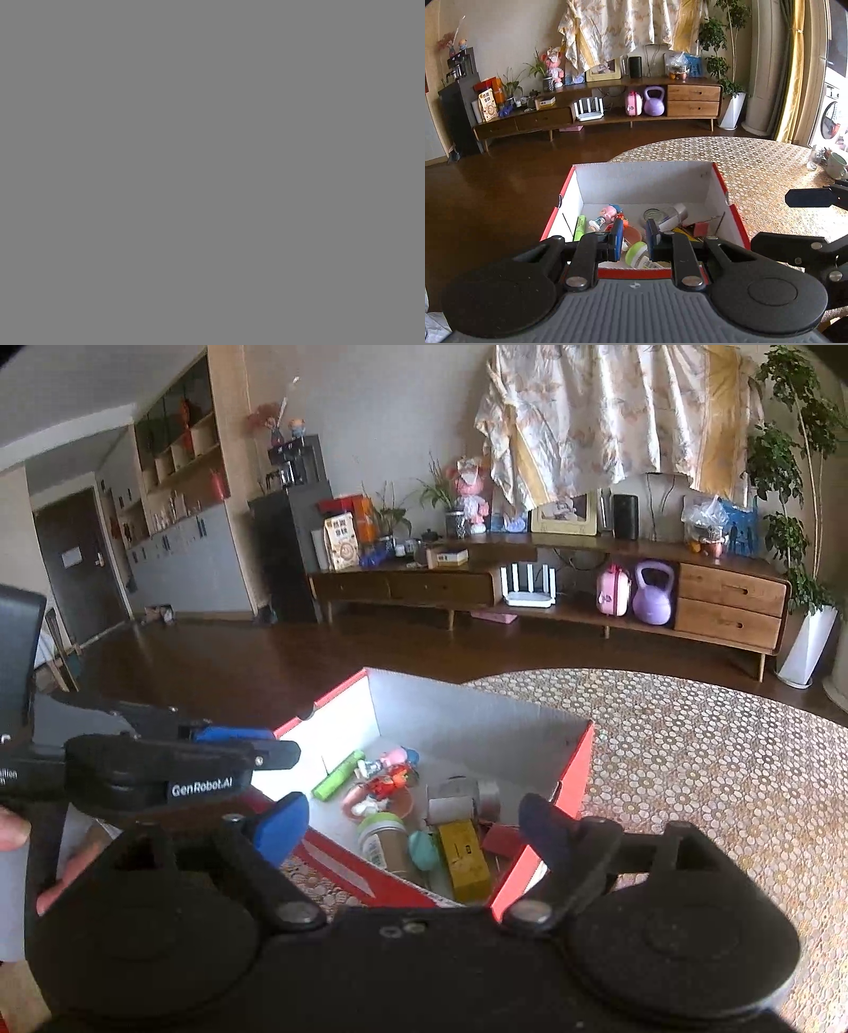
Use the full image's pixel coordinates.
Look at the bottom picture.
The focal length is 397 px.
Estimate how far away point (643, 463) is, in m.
1.236
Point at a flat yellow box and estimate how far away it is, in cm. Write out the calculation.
Location: (467, 856)
Opposite edges: (446, 867), (484, 856)
Size in pixels = √((484 − 446)² + (867 − 856)²) = 40 px
Physical size ≈ 3.3 cm
Distance from the camera = focal length × physical size ÷ size in pixels = 397 × 3.3 ÷ 40 = 32.8 cm
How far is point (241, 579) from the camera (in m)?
2.654
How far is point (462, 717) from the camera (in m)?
0.426
